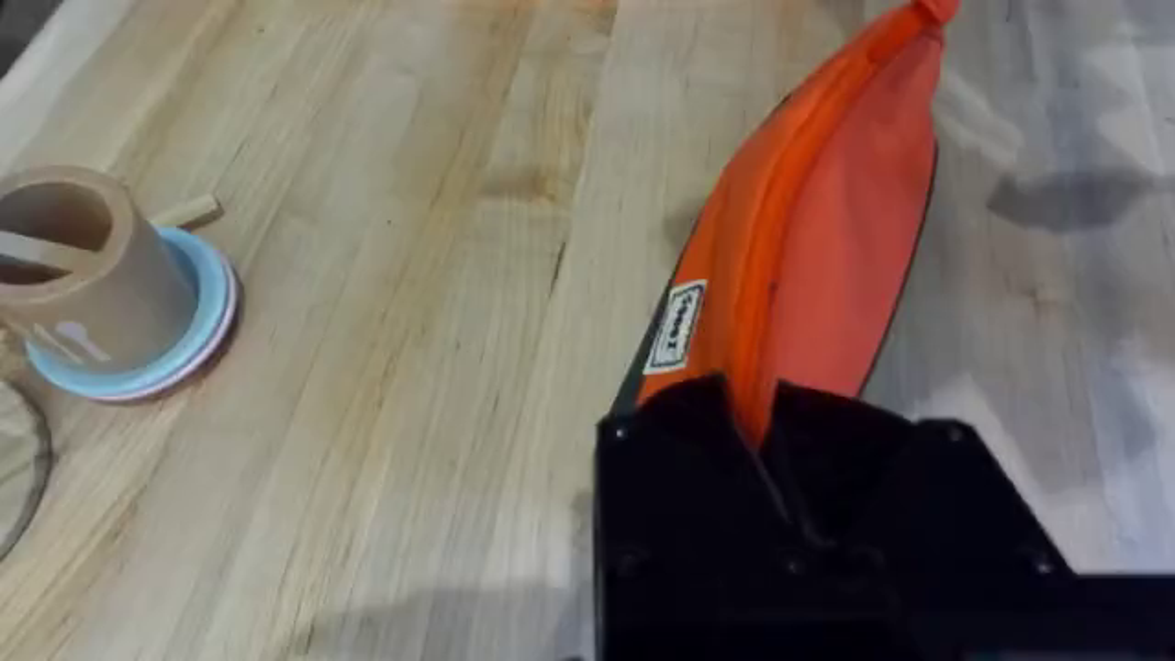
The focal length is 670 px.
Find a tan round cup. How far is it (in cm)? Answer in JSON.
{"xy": [103, 314], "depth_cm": 23.7}
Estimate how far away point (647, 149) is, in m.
0.33
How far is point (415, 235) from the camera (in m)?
0.31
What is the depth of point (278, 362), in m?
0.28
